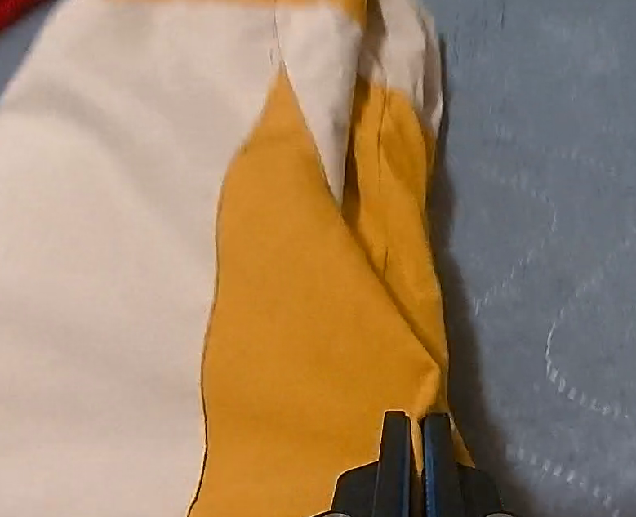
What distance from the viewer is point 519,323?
187 millimetres

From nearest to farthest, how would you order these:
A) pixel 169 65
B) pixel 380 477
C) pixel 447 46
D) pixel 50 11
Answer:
1. pixel 380 477
2. pixel 169 65
3. pixel 447 46
4. pixel 50 11

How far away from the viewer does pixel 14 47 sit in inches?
26.67

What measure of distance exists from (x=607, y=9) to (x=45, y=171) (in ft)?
1.202

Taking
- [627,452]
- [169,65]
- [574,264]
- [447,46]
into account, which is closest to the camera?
[627,452]

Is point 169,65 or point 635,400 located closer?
point 635,400

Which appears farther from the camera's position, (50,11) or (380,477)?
(50,11)

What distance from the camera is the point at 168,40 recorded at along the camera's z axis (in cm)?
24.1

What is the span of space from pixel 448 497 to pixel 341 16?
0.204 metres

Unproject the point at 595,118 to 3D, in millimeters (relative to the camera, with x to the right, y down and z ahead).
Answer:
(144, -77, 231)

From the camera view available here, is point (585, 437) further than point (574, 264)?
No

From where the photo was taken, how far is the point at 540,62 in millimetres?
267

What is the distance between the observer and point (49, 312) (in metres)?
0.189

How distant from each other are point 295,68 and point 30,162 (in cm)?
15.0

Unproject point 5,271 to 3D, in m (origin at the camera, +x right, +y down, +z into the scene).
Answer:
(-0.152, 0.003, 0.208)

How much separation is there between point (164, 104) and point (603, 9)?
0.967ft

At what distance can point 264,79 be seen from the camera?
216 millimetres

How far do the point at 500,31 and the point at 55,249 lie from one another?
0.290 m

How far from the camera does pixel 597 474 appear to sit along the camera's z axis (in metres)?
0.146

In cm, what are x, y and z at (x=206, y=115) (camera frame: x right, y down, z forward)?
(-5.1, -6.3, 21.4)

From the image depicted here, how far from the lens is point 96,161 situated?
218 mm

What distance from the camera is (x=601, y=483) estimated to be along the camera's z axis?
0.471ft

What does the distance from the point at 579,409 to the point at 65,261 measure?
215 mm
